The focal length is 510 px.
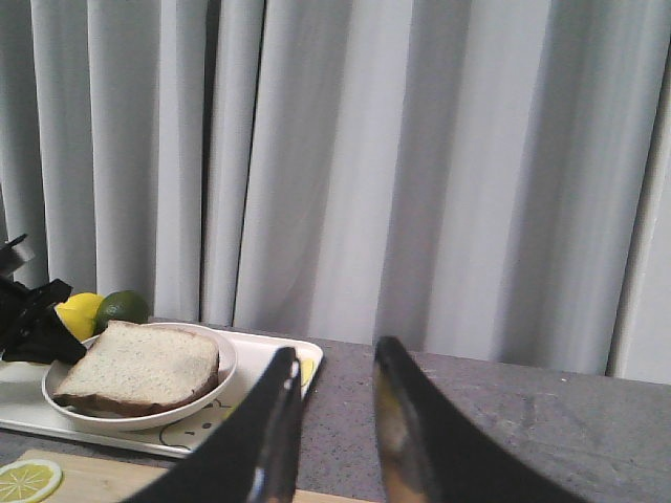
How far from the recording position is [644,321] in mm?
682

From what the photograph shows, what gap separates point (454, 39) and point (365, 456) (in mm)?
522

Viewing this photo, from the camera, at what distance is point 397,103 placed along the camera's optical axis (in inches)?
26.95

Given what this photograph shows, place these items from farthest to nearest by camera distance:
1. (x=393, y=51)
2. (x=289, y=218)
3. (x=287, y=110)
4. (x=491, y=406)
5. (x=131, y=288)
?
1. (x=131, y=288)
2. (x=289, y=218)
3. (x=287, y=110)
4. (x=393, y=51)
5. (x=491, y=406)

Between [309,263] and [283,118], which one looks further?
[309,263]

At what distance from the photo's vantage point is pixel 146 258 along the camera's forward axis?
0.846 m

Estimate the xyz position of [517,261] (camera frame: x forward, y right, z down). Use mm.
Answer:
(718, 257, 30)

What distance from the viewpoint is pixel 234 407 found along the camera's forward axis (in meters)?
0.574

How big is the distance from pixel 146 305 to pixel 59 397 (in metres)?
0.231

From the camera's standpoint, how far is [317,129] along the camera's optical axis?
0.748 m

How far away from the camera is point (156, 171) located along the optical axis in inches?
31.73

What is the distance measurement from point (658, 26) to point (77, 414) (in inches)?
30.29

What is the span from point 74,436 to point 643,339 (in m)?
0.687

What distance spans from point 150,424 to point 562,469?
402 mm

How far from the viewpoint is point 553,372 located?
71.1 cm

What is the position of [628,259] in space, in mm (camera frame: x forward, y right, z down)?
(695, 396, 26)

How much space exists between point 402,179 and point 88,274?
0.547 metres

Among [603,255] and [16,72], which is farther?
[16,72]

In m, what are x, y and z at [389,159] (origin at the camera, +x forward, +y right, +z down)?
(0.707, 0.079, -0.110)

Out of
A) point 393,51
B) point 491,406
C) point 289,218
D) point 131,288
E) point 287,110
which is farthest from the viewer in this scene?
point 131,288

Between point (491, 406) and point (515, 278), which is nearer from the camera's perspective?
point (491, 406)

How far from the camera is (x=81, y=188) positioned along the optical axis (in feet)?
2.740

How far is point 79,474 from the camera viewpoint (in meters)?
0.438
